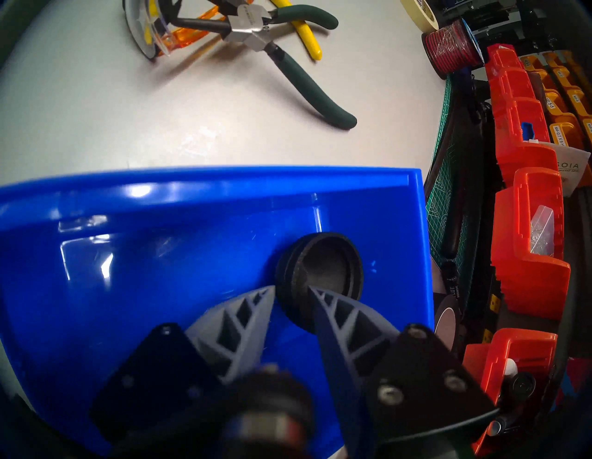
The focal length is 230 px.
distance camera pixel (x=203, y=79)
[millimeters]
Looks like 123 millimeters.
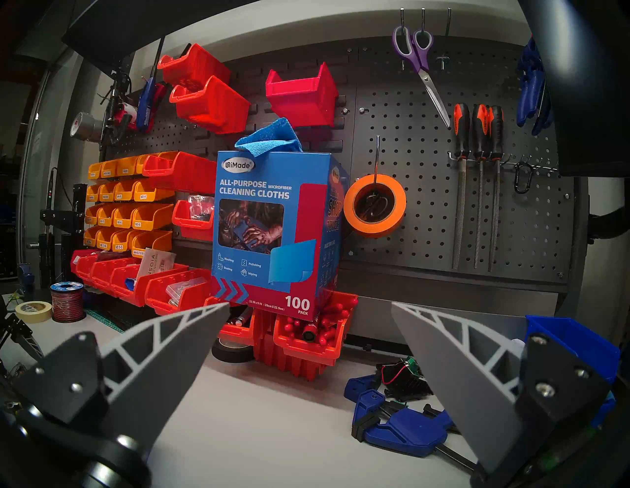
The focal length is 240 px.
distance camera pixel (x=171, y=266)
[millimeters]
Looks like 614 millimeters.
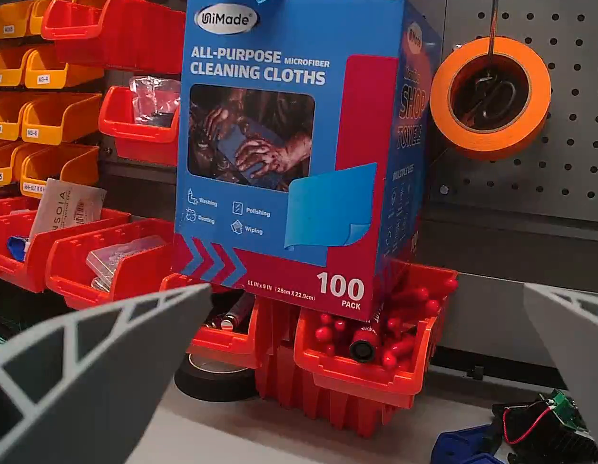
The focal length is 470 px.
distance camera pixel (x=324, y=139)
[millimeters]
Looks like 331 millimeters.
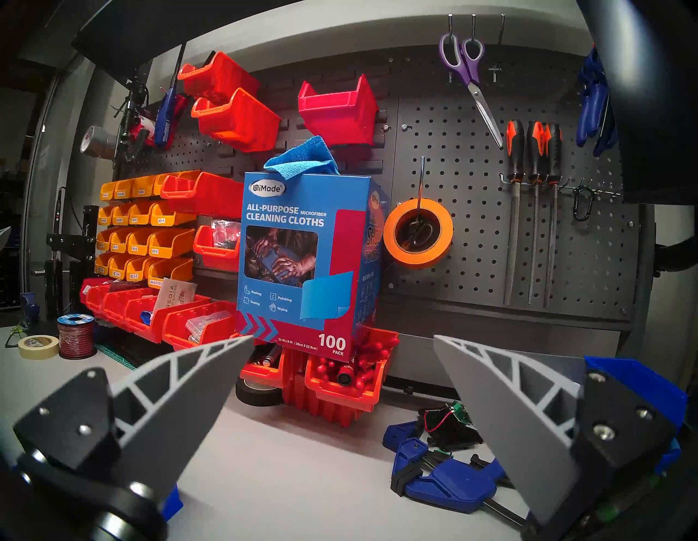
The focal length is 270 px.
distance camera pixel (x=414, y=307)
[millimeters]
Looks like 507 millimeters.
